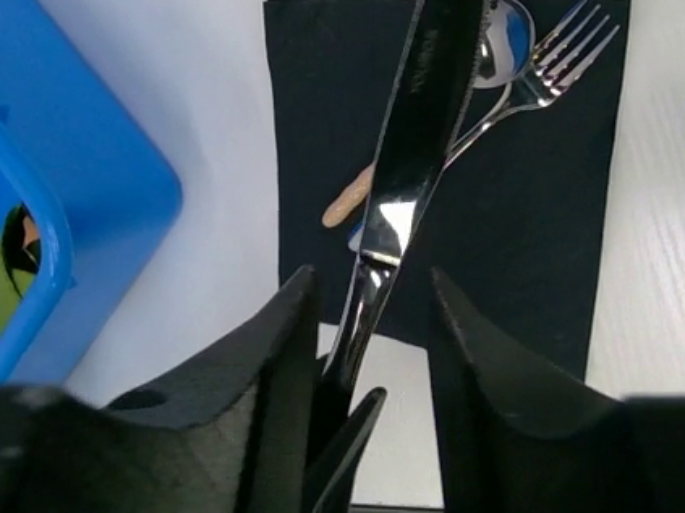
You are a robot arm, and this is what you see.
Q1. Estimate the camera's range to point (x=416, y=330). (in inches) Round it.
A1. Approximately 15 in.

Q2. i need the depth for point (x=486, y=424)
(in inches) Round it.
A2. Roughly 3 in from the viewpoint.

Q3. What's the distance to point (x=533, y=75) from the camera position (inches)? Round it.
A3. Depth: 12 in.

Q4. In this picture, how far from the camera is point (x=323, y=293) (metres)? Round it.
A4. I'd say 0.41 m.

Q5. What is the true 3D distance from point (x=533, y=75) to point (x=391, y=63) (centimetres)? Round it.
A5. It comes to 8 cm.

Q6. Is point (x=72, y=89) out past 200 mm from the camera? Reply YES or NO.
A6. YES

